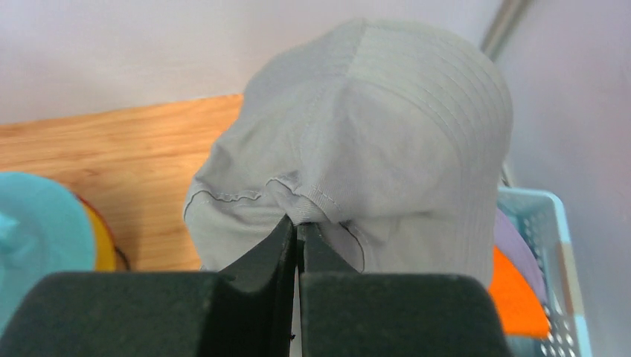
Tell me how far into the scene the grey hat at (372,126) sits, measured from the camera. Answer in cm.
Approximately 15.2 cm.
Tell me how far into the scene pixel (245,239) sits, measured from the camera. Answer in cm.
Approximately 16.6 cm.
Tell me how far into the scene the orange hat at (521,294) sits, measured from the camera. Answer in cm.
Approximately 39.0 cm.
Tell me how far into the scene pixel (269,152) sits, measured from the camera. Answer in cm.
Approximately 17.3 cm.
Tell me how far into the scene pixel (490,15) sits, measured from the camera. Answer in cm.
Approximately 50.0 cm.
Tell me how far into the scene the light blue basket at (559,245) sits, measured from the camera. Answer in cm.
Approximately 38.2 cm.
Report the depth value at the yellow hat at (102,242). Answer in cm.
Looks like 38.5 cm.
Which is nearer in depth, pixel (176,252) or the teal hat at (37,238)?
The teal hat at (37,238) is in front.
